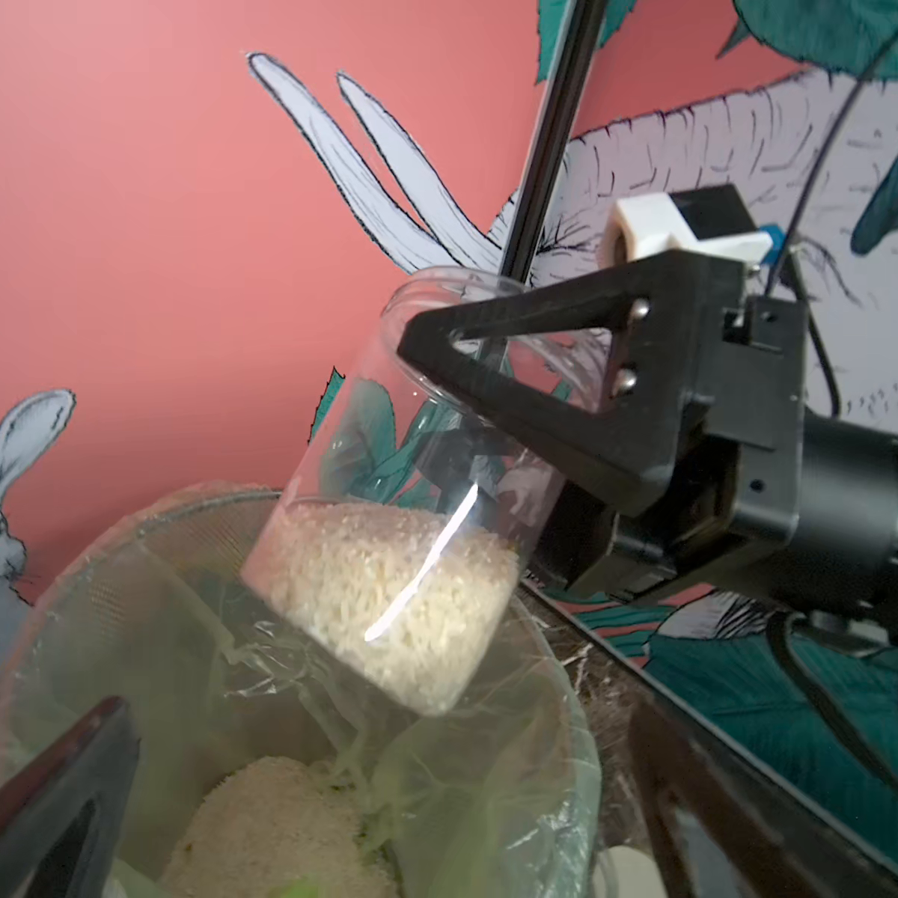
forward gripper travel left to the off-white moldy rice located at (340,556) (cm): 5
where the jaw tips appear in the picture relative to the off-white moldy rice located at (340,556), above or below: below
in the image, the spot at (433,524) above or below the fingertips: above
